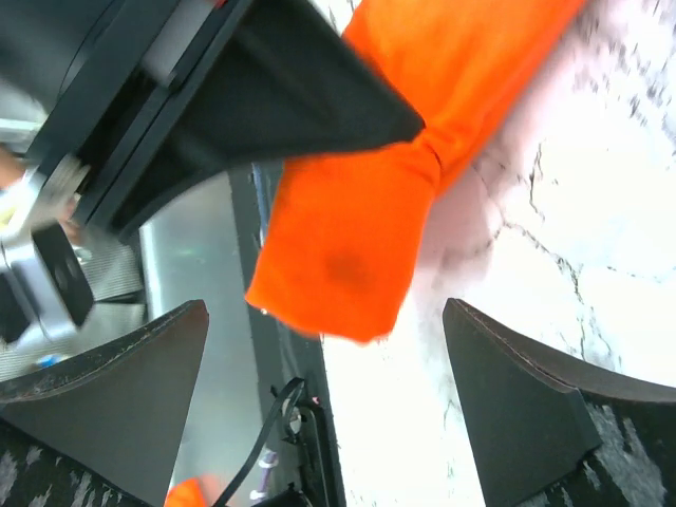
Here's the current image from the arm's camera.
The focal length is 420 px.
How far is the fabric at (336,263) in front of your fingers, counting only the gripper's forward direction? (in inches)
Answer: 1.0 in
